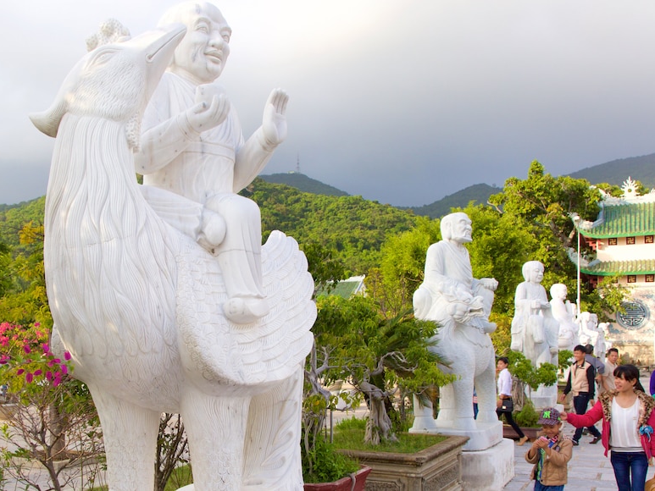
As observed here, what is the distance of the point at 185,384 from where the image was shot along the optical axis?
241 cm

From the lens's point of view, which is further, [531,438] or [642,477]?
[531,438]

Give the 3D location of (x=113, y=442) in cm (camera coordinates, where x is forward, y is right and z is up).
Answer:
(245, -78, -72)

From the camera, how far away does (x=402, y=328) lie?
18.0ft

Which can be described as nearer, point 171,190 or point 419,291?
point 171,190

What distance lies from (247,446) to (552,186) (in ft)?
88.5

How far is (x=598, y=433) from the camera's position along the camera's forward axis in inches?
382

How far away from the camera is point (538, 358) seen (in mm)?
10534

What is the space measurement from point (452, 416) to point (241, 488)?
387 centimetres

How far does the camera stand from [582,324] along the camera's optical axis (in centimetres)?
1790

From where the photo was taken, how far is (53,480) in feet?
11.1

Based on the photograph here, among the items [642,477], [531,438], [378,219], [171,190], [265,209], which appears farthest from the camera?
[378,219]

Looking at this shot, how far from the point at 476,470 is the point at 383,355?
154cm

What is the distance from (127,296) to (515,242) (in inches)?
849

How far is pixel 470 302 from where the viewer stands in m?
5.90

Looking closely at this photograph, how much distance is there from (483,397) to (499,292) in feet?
52.0

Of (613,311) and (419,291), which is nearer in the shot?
(419,291)

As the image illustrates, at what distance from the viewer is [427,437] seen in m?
5.94

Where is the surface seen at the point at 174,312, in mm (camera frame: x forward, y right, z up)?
(2320, -524, -231)

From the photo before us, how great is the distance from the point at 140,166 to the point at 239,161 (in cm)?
50

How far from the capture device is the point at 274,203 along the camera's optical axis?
35016mm

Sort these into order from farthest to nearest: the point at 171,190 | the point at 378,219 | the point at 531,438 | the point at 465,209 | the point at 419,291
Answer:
1. the point at 378,219
2. the point at 465,209
3. the point at 531,438
4. the point at 419,291
5. the point at 171,190

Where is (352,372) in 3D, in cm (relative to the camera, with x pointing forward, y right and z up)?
(499, 18, -93)
